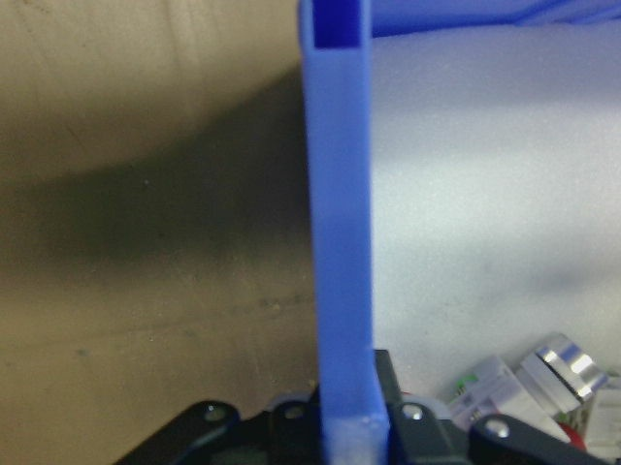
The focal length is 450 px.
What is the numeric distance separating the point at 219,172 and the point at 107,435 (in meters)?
0.161

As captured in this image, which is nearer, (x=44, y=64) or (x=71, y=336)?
(x=44, y=64)

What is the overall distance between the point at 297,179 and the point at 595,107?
0.148 metres

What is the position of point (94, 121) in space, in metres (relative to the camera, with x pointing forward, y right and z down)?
(0.213, -0.105, -0.053)

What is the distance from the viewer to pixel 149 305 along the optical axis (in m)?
0.235

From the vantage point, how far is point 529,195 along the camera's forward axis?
21.7 centimetres

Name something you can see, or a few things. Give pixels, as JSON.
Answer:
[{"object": "blue wall", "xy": [339, 242]}]

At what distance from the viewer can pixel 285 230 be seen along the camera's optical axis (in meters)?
0.231

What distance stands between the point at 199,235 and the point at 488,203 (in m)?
0.143

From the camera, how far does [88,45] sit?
0.676 feet

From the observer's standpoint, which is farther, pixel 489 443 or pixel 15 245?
pixel 15 245

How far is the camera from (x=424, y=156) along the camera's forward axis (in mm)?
212

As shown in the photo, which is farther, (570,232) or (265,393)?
(265,393)

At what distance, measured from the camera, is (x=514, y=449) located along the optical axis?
3.86 inches

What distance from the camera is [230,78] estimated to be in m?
0.213

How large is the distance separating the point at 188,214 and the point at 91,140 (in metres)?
0.057

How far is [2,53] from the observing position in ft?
0.670

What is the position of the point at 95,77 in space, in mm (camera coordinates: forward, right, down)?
(209, -102, -73)
